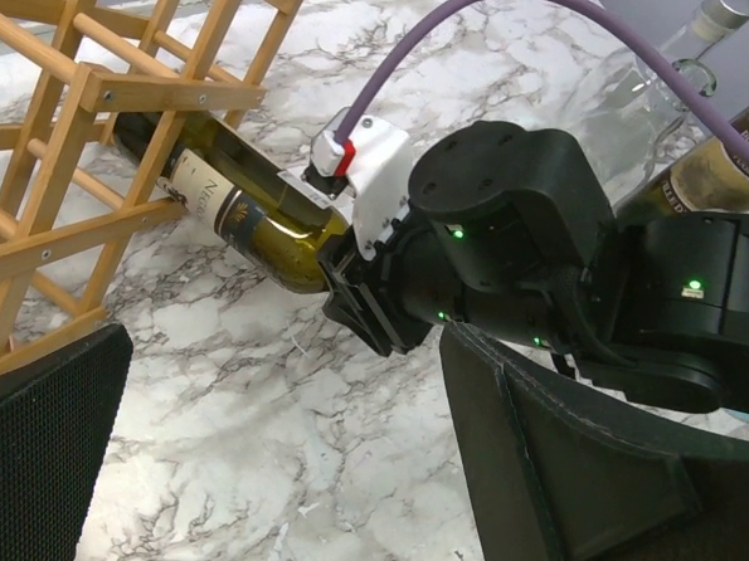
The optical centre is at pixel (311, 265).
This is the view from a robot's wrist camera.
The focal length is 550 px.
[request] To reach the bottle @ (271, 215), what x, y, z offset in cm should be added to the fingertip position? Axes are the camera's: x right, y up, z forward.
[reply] (-2.1, 5.5, 24.5)
